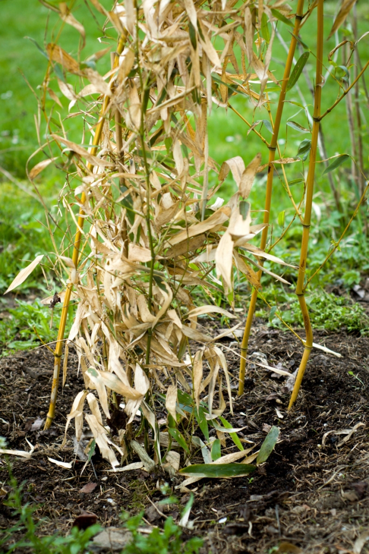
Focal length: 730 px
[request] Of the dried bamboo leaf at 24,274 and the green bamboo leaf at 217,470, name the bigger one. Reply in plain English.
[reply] Out of the dried bamboo leaf at 24,274 and the green bamboo leaf at 217,470, the one that is bigger in person is the green bamboo leaf.
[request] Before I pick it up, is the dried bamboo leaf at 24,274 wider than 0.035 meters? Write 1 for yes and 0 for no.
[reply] 0
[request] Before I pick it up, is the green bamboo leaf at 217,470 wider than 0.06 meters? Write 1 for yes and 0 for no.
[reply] 0
